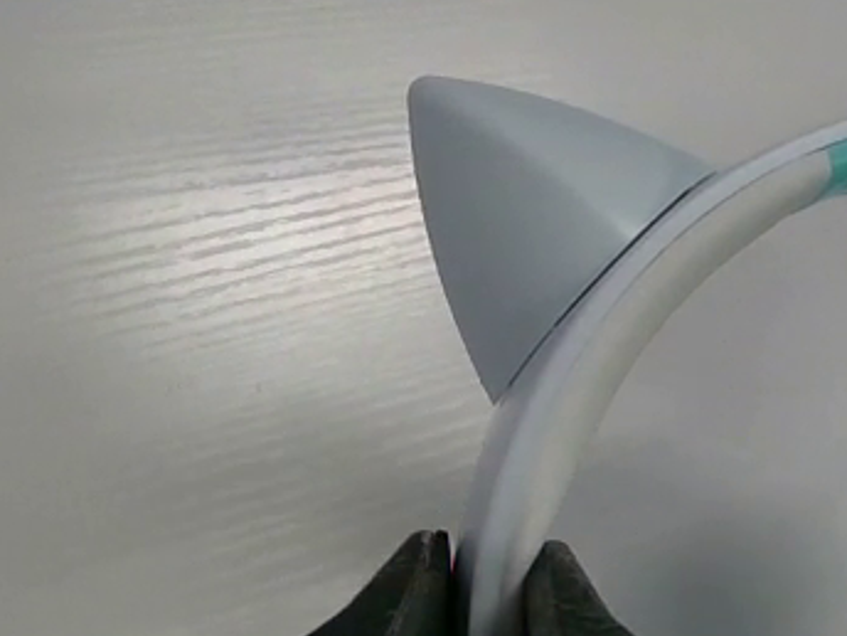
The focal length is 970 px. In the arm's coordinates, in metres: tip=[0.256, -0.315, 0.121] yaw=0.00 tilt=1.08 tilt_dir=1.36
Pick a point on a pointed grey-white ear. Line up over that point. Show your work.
Pointed grey-white ear: at (533, 218)
Spot straight below the gripper: (354, 571)
Offset right in the picture ~ -0.003 m
Offset up in the picture ~ 0.043 m
Picture right, in the arm's axes = (cos(yaw), sin(yaw)) = (cos(0.00), sin(0.00)) = (1.000, 0.000)
Picture up, in the arm's axes = (-sin(yaw), cos(yaw)) = (0.000, 1.000)
Move = offset right * picture right + offset up * picture up = -0.003 * (1.000, 0.000) + 0.043 * (0.000, 1.000) = (-0.003, 0.043) m
New position = tip + move = (0.256, -0.315) + (-0.003, 0.043) = (0.253, -0.272) m
Distance to move = sqrt((-0.003)**2 + 0.043**2) = 0.043 m
Already lined up (within 0.02 m)? 0.043 >= 0.02, so no
